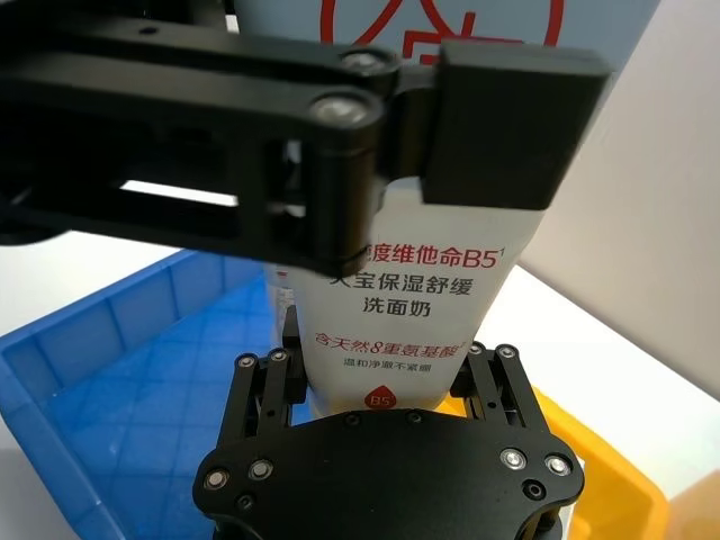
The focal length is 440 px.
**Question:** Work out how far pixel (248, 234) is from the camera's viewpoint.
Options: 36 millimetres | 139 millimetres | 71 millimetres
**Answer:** 71 millimetres

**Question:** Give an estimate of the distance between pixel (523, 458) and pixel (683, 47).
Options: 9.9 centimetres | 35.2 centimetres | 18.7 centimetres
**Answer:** 35.2 centimetres

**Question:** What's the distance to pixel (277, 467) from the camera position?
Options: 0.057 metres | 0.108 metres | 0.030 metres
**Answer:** 0.108 metres

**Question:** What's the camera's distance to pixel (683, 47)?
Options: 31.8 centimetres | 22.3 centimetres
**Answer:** 31.8 centimetres

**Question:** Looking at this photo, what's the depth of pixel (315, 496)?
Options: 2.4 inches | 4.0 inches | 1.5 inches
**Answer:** 4.0 inches

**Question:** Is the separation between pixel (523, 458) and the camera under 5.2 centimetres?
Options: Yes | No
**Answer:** No

